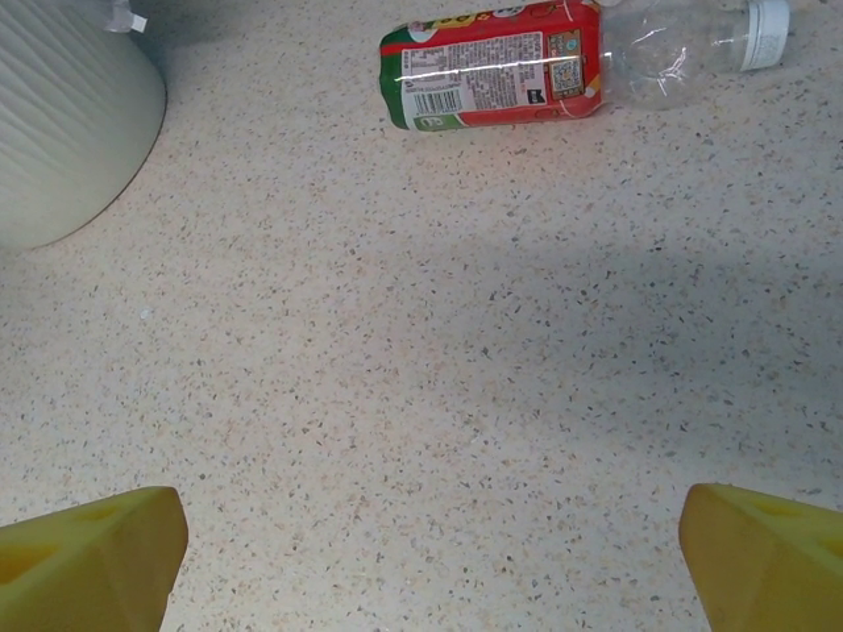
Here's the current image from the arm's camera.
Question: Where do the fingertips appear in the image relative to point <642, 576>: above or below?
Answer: Above

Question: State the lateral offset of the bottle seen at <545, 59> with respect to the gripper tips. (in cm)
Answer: Right by 6.1 centimeters

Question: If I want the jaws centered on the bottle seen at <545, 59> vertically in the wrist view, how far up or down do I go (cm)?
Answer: Up by 7.6 centimeters

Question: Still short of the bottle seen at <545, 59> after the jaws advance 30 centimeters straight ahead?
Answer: No

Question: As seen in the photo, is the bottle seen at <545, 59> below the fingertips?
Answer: No

